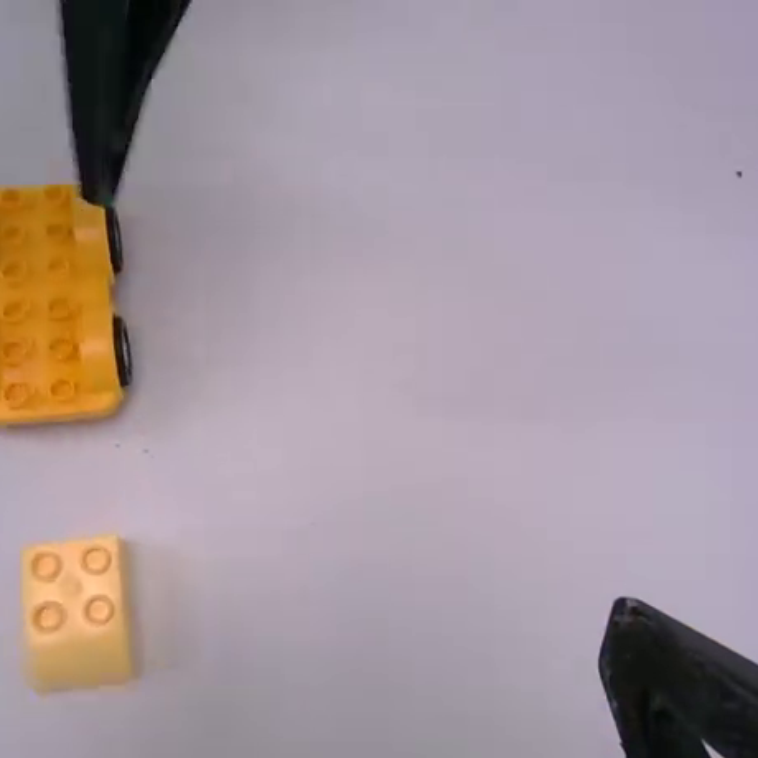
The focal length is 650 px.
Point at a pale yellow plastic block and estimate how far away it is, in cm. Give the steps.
Location: (76, 608)
Edges: (70, 542), (82, 686)
Span in the image = √((82 − 70)² + (686 − 542)²) = 144 px
Real span ≈ 4.7 cm
Distance = focal length × real span ÷ span in the image = 650 × 4.7 ÷ 144 = 21.2 cm
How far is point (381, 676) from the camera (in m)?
0.232
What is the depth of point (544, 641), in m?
0.242
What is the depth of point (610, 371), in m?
0.281
